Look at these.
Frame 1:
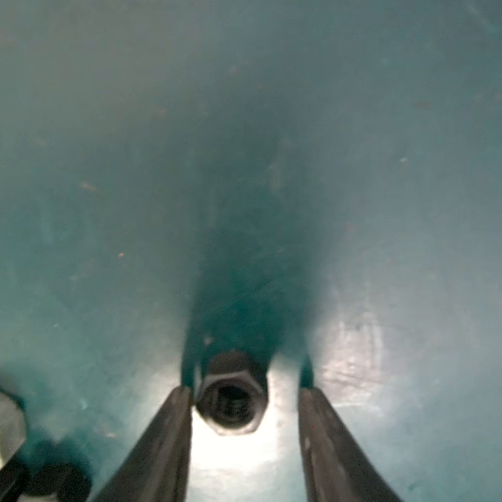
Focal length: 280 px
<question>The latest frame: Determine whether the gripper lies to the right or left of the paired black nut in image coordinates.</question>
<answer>Right.</answer>
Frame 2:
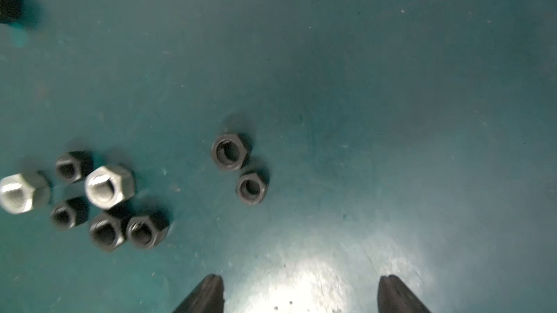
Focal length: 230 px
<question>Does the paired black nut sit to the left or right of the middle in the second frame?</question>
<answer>Left.</answer>
